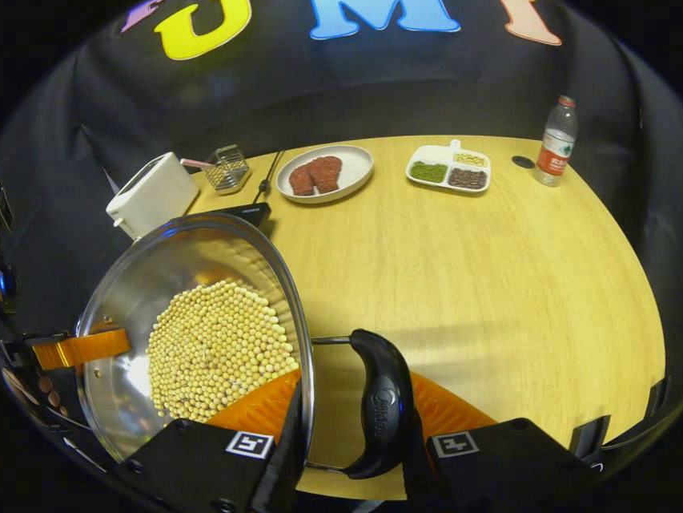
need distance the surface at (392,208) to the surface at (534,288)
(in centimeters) 26.8 centimeters or so.
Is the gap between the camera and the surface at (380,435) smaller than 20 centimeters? yes
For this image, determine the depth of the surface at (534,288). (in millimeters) It's roughly 265 millimeters from the lens.
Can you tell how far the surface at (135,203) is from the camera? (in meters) The camera is 0.417 meters from the surface at (135,203).
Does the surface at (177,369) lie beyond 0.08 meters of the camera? yes
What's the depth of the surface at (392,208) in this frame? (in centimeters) The depth is 42.4 centimeters.
